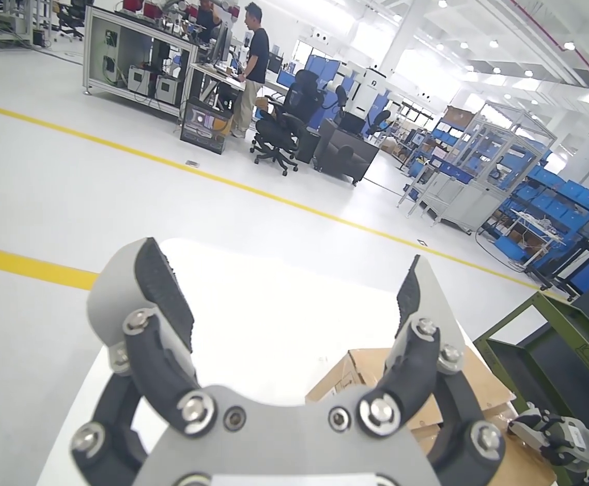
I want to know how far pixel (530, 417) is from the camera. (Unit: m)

0.36 m

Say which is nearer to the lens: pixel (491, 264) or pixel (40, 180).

pixel (40, 180)

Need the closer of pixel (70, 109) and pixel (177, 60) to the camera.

pixel (70, 109)

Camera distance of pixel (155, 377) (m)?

0.06 m

